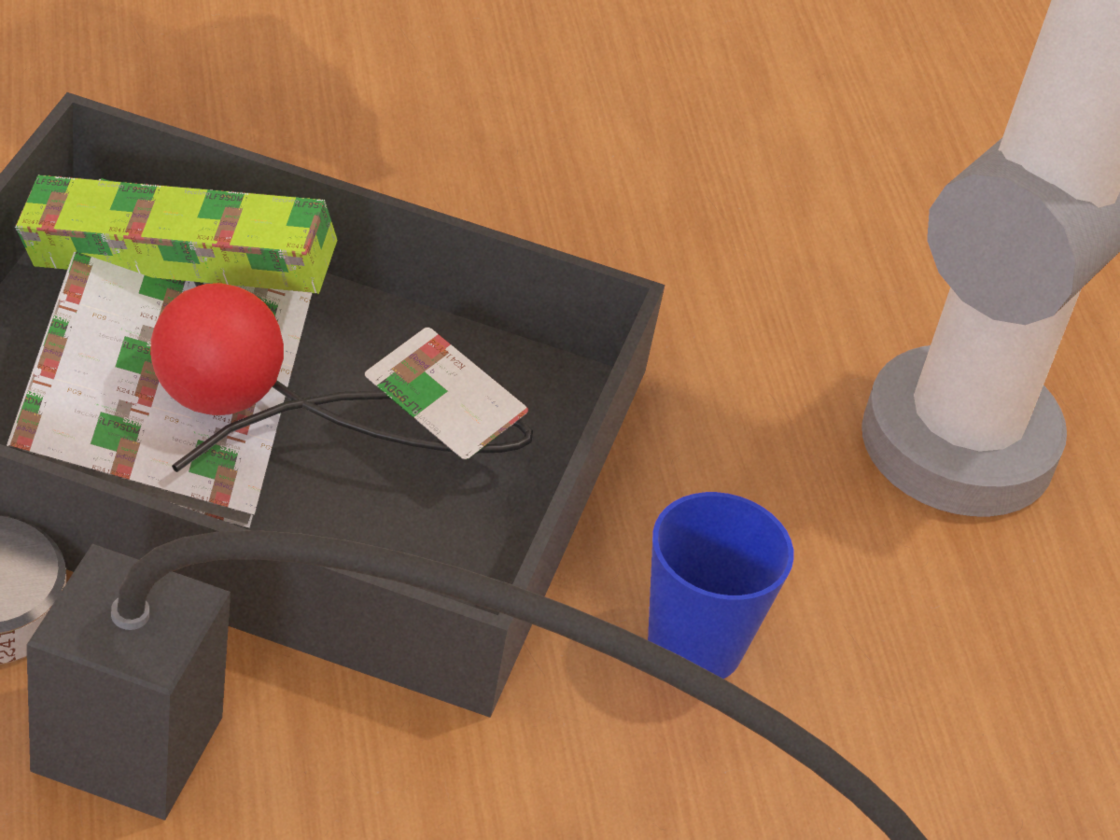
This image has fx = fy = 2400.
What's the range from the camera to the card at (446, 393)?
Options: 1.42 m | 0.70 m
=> 1.42 m
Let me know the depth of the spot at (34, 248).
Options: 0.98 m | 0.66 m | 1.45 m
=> 1.45 m
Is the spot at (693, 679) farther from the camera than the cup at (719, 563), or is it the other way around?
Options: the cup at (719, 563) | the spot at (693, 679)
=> the cup at (719, 563)
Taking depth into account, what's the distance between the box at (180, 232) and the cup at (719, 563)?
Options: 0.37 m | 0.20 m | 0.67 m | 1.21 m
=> 0.37 m
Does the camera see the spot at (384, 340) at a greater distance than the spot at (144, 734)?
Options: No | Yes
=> Yes
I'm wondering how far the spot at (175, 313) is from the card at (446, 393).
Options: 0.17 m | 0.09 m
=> 0.17 m
